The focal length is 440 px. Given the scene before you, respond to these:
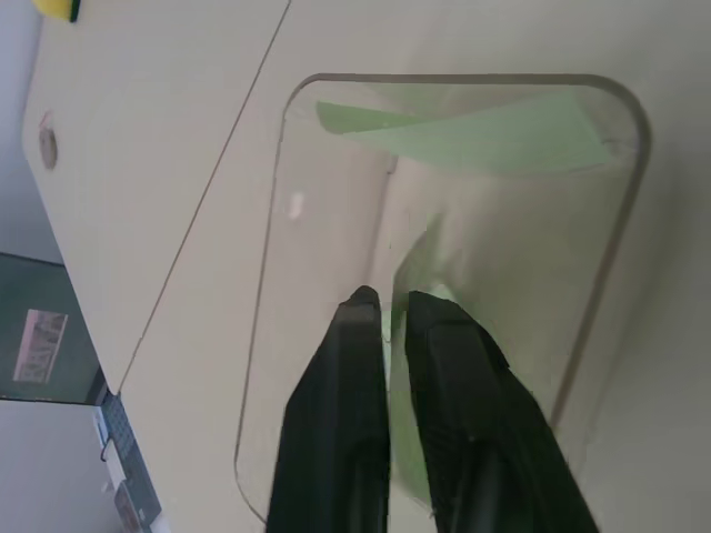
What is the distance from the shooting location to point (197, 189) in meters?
0.313

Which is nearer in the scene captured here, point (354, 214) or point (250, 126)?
point (354, 214)

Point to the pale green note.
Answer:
[489, 134]

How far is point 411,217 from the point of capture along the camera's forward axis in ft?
0.587

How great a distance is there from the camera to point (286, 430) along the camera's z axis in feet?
0.212

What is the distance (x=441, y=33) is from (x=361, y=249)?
3.72 inches

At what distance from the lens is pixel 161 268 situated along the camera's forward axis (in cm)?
36.1

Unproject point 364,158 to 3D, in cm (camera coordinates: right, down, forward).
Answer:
(0.4, -5.0, 19.4)

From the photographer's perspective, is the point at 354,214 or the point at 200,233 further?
the point at 200,233

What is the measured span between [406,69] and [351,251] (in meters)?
0.082

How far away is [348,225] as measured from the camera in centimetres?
20.4

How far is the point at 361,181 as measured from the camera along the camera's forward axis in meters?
0.197

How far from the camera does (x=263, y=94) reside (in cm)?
25.1

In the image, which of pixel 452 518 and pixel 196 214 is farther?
pixel 196 214

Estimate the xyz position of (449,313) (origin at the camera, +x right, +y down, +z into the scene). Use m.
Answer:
(0.017, 0.008, 0.078)

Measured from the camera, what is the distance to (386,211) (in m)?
0.188

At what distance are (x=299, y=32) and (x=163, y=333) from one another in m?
0.255

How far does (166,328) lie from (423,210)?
0.872ft
